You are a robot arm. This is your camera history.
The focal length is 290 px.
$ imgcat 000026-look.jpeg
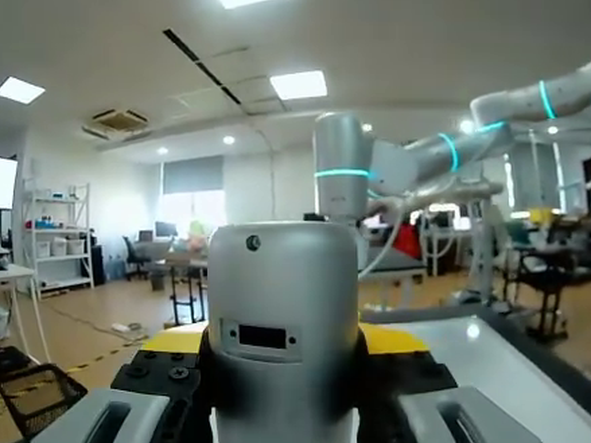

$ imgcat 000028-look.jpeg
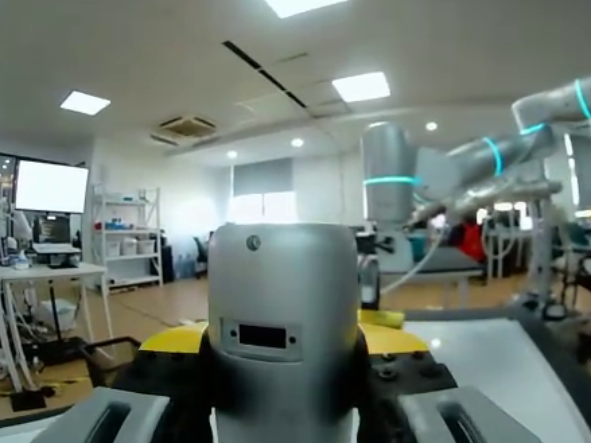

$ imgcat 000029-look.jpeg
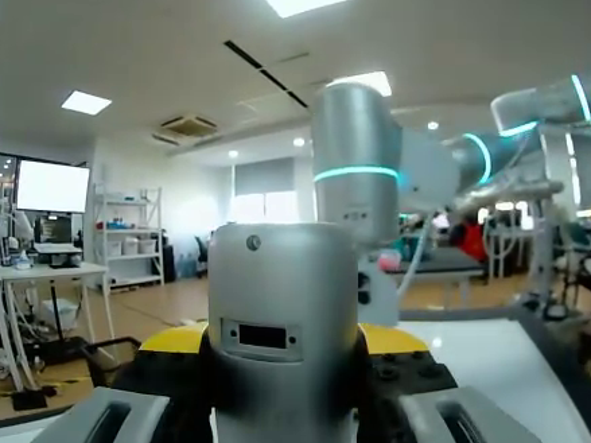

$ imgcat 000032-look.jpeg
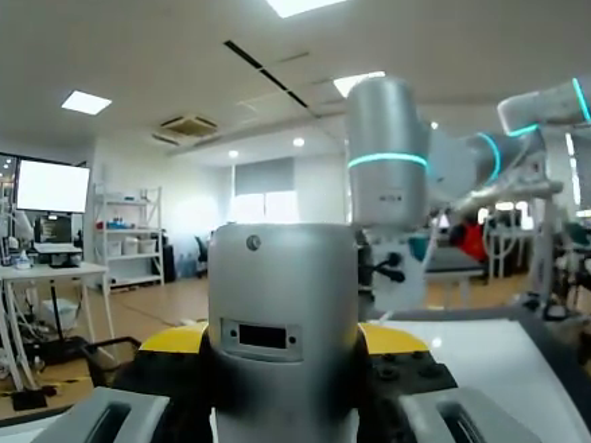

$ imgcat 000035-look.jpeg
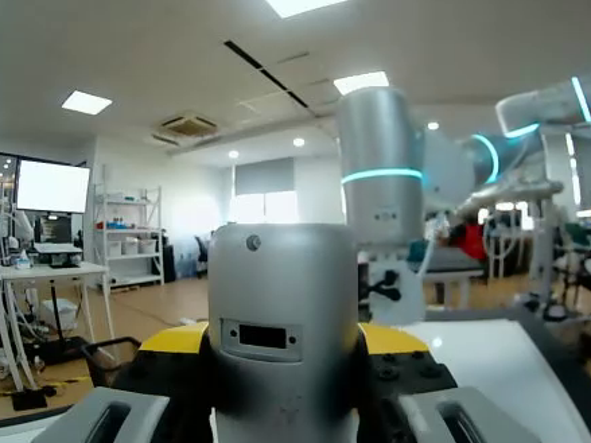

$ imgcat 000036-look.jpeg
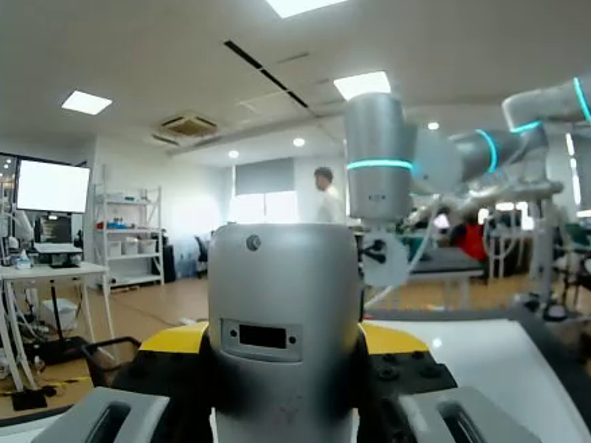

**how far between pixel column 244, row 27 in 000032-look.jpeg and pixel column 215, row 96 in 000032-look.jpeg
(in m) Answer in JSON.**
{"result_m": 1.38}

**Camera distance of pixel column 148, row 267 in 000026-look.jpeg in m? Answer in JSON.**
{"result_m": 5.07}

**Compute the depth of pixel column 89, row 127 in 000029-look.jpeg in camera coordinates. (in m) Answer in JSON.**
{"result_m": 3.51}

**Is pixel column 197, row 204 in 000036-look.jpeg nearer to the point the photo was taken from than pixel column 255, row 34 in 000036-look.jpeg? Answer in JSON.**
{"result": false}

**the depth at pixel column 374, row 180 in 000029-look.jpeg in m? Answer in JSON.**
{"result_m": 0.30}

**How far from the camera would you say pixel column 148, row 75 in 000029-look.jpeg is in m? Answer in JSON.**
{"result_m": 2.49}

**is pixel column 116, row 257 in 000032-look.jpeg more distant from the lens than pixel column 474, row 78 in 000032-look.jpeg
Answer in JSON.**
{"result": true}

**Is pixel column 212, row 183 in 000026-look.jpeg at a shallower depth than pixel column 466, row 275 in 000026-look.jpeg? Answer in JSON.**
{"result": false}

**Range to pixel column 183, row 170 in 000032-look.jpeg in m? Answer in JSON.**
{"result_m": 5.63}

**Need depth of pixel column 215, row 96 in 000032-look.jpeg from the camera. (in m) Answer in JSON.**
{"result_m": 3.21}

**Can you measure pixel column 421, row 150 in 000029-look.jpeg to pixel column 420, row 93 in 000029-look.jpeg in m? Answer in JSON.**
{"result_m": 3.57}

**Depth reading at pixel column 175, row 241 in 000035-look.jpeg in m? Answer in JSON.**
{"result_m": 5.41}

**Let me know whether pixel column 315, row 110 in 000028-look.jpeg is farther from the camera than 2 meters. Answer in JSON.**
{"result": true}

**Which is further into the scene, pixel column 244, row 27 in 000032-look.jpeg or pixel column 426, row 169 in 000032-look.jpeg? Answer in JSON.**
{"result": "pixel column 244, row 27 in 000032-look.jpeg"}

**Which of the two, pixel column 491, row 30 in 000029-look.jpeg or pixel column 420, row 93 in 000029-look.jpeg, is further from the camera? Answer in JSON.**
{"result": "pixel column 420, row 93 in 000029-look.jpeg"}

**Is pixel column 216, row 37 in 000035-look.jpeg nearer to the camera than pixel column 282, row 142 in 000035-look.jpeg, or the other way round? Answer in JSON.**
{"result": "pixel column 216, row 37 in 000035-look.jpeg"}

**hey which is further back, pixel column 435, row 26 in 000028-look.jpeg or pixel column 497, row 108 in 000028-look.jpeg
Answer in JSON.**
{"result": "pixel column 497, row 108 in 000028-look.jpeg"}

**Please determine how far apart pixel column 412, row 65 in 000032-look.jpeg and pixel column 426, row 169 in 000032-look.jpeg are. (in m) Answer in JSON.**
{"result_m": 2.94}

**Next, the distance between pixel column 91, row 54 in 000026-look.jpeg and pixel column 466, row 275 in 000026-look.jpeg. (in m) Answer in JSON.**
{"result_m": 5.83}

